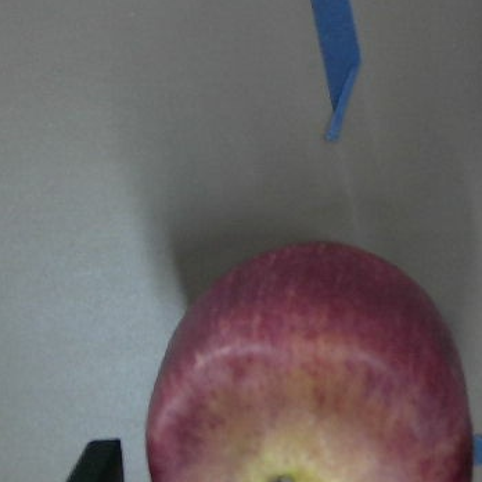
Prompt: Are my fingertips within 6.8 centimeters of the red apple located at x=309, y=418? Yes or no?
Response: yes

